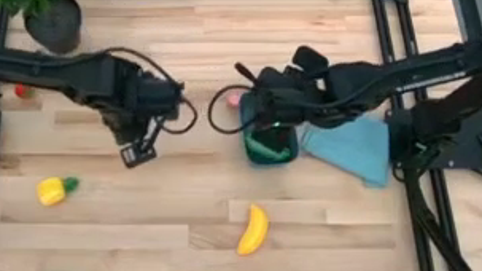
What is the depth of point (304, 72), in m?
0.886
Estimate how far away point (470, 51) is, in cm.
66.3
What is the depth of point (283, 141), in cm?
87.4
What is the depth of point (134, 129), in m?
0.875
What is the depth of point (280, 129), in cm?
87.0
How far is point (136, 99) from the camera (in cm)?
74.5
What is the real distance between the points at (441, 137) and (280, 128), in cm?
29.4
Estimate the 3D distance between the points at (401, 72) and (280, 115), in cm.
17.6
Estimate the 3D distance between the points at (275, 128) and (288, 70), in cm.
10.7
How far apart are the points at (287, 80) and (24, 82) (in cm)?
41.5
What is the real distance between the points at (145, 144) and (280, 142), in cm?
23.2
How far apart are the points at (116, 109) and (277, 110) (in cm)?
23.2
